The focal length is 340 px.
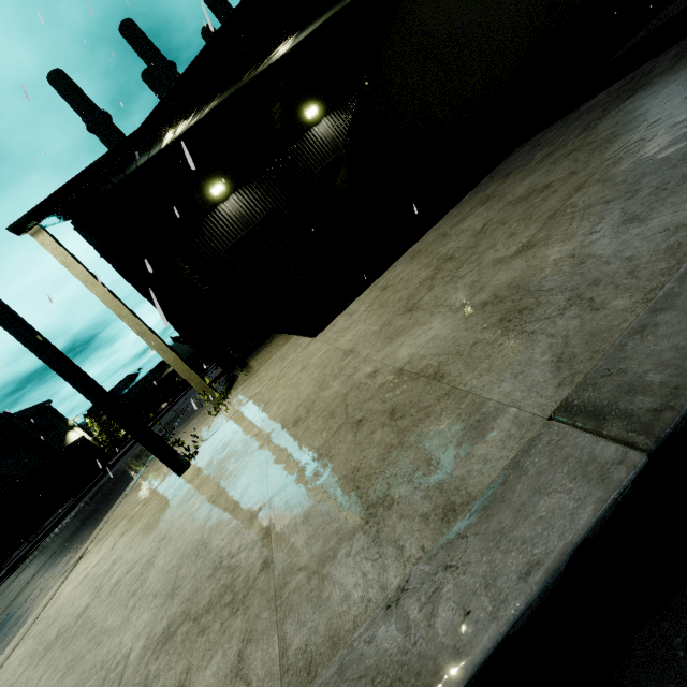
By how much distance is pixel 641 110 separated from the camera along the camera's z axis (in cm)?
314

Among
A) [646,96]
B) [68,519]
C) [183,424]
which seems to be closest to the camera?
[646,96]

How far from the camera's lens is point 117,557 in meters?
3.86

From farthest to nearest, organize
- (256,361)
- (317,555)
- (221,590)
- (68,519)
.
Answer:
(68,519) → (256,361) → (221,590) → (317,555)

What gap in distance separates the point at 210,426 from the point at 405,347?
508cm

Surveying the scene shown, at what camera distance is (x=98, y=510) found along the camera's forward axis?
11.6m

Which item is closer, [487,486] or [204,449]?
[487,486]

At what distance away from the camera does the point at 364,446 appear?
6.37 feet

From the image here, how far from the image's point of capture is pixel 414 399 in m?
1.95

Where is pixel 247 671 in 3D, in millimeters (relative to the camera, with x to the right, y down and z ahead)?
(-354, 1209, 1267)

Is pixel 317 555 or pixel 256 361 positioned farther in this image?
pixel 256 361

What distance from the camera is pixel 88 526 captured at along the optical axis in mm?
10023

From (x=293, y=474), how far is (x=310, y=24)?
1275cm

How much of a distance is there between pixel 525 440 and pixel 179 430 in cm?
1071

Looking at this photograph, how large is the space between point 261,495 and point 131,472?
47.1ft

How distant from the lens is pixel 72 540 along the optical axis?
10141 millimetres

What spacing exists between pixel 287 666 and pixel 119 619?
6.93ft

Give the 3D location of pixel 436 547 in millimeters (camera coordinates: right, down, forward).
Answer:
(293, 645, 1083)

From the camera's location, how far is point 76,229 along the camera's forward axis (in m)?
12.1

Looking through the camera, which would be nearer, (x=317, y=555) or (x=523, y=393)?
(x=523, y=393)

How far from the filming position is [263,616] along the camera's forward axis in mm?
1434

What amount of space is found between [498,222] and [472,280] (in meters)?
1.22

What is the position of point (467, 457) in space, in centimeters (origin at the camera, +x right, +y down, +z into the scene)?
(48, 44, 132)
